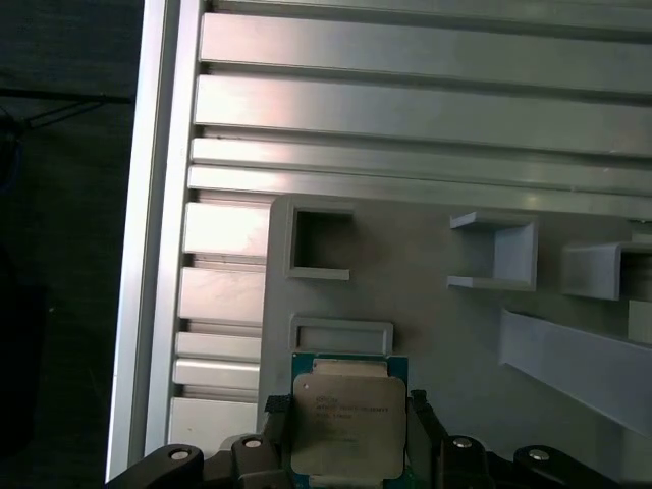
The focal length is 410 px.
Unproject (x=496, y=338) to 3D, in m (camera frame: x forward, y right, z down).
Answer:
(0.239, 0.102, 0.053)

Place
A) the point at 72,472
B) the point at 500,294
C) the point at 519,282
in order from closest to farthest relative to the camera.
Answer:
the point at 519,282, the point at 500,294, the point at 72,472

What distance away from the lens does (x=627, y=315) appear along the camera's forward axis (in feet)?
0.788

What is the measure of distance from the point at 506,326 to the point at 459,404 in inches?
2.13

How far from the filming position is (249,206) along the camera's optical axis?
0.250 meters

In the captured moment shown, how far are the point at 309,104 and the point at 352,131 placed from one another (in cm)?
3.2

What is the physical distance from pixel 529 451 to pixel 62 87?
4.577 ft

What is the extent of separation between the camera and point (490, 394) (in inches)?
9.38

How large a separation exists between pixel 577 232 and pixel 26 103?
1286 millimetres

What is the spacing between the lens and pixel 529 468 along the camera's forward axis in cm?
10.1

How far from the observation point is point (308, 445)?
15.0 centimetres

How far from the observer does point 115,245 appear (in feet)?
3.612

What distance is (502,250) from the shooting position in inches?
9.01

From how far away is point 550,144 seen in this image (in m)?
0.248

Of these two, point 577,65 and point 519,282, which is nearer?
point 519,282

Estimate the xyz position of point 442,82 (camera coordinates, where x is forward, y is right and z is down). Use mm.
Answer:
(251, 74, -104)

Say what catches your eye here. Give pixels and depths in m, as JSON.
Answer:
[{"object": "grey fixture plate", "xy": [438, 336], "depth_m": 0.239}, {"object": "cpu", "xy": [347, 427], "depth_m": 0.150}]

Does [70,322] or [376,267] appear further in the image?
[70,322]
